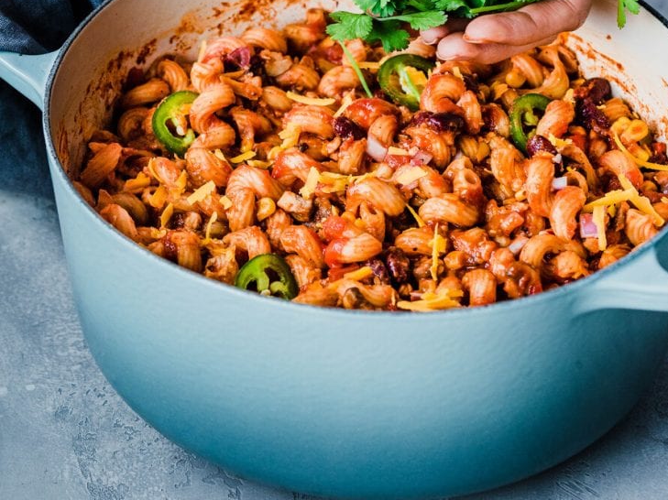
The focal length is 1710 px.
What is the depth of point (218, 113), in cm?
80.4
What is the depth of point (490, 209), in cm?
75.7
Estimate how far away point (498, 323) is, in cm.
62.1
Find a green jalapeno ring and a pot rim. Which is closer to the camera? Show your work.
Green jalapeno ring: at (268, 277), depth: about 71.0 cm
Pot rim: at (338, 311), depth: about 61.3 cm
Compare the depths: 61.3 < 71.0
Closer: pot rim
